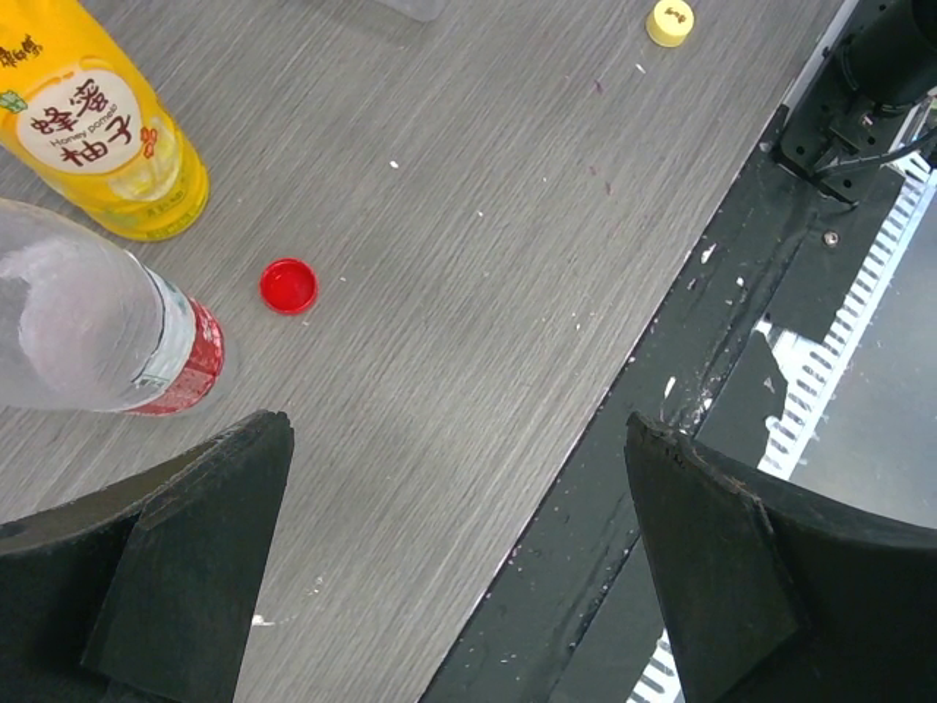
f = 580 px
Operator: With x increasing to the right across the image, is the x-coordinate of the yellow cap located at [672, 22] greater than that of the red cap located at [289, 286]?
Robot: yes
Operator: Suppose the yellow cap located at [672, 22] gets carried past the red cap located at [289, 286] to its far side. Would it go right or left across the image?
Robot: left
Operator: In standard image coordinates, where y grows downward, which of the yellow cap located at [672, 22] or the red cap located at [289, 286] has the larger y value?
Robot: the red cap
